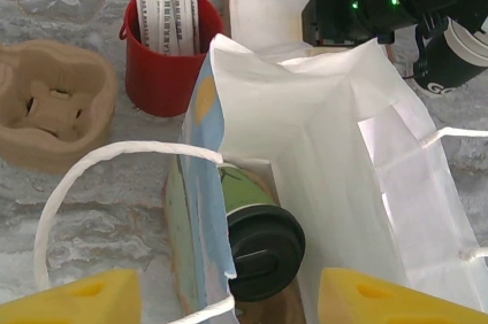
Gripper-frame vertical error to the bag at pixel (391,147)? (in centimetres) down by 6.3cm
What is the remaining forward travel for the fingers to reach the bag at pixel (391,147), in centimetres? 17.9cm
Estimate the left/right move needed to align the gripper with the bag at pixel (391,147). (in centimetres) right by 10.2cm
